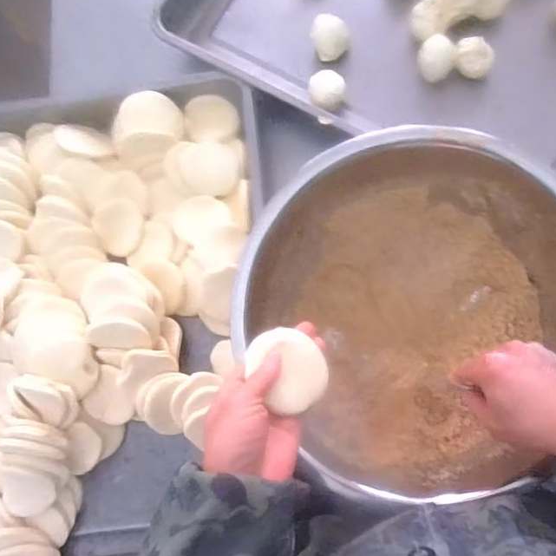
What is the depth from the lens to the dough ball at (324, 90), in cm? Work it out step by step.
Edge pixels: (328, 69), (328, 111)
Physical span across the view ~ 5.5 cm
Span in the image = 111 - 69 = 42 px
Focal length ~ 500 px
Distance from the camera = focal length * physical span / span in the image = 500 * 5.5 / 42 = 65.5 cm
